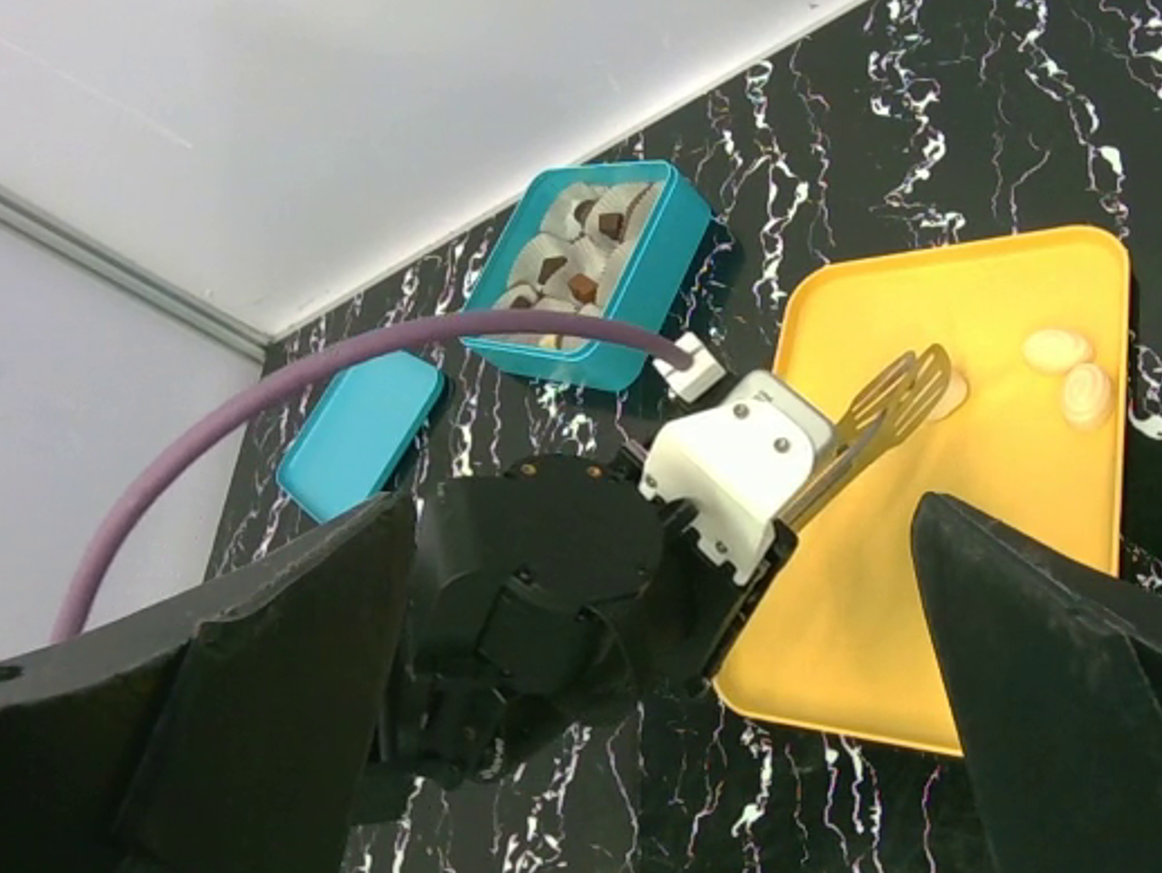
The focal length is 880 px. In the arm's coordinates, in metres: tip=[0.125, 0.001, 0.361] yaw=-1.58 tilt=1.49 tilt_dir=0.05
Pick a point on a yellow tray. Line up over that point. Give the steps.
Yellow tray: pixel (833, 656)
Going straight down, the gripper lands at: (1123, 807)
Offset right in the picture ~ -0.128 m
Offset up in the picture ~ 0.092 m
Picture right, in the arm's axes = (cos(yaw), sin(yaw)) = (cos(-1.58), sin(-1.58)) = (-0.009, -1.000)
Picture up, in the arm's axes = (-sin(yaw), cos(yaw)) = (1.000, -0.009)
Move = offset right * picture right + offset up * picture up = -0.128 * (-0.009, -1.000) + 0.092 * (1.000, -0.009) = (0.093, 0.127) m
New position = tip + move = (0.125, 0.001) + (0.093, 0.127) = (0.218, 0.128) m
Distance to move = sqrt(0.093**2 + 0.127**2) = 0.157 m
Lined up before moving (within 0.02 m)? 0.157 >= 0.02, so no
